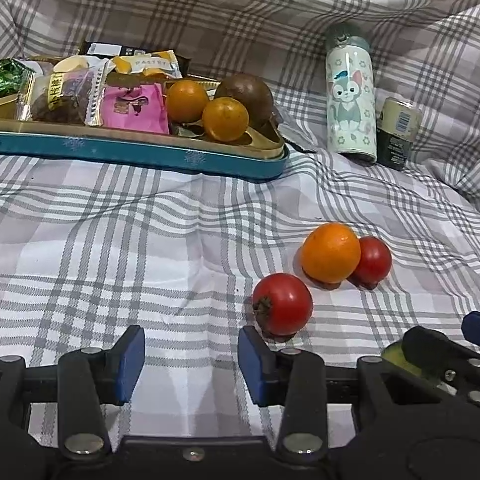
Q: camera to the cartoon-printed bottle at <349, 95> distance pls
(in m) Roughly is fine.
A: Close to 0.40 m.
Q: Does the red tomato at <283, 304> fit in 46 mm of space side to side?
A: Yes
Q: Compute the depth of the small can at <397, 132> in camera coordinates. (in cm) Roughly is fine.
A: Roughly 42 cm.
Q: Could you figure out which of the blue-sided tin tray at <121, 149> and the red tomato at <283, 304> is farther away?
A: The blue-sided tin tray is farther.
